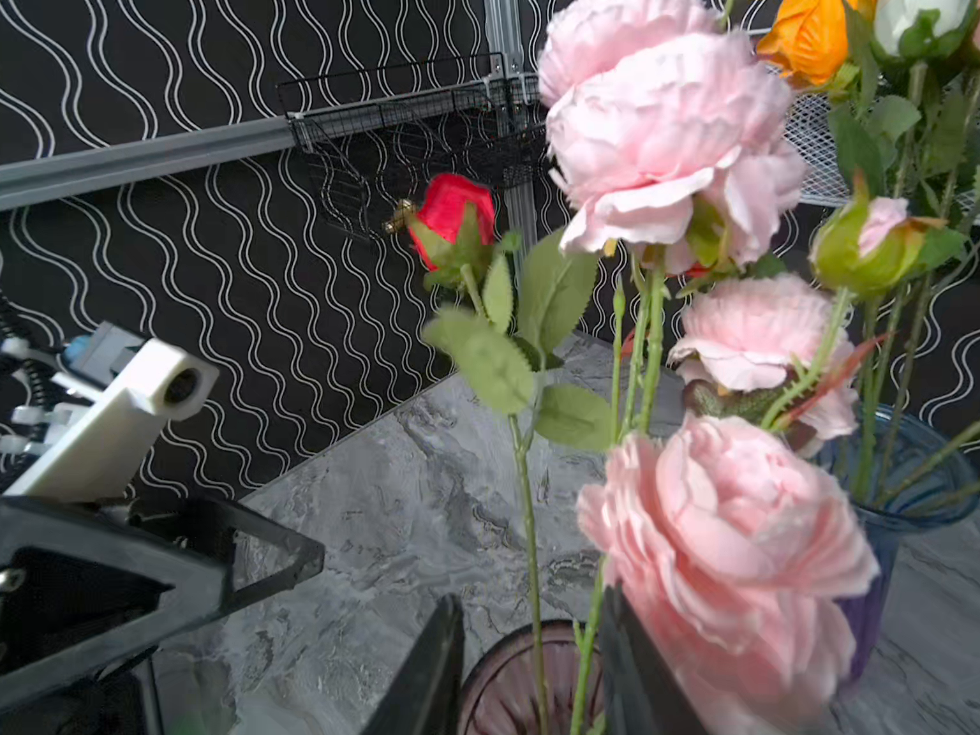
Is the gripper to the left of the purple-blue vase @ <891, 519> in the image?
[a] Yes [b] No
[a]
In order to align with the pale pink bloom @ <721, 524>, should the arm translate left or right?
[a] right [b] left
[a]
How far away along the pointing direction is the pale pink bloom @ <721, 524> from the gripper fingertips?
1.5 cm.
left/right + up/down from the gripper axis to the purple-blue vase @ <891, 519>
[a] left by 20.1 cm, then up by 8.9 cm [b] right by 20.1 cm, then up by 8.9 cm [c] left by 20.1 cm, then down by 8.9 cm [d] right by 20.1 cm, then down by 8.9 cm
[d]
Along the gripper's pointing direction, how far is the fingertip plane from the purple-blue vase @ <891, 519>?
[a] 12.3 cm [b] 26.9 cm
[a]
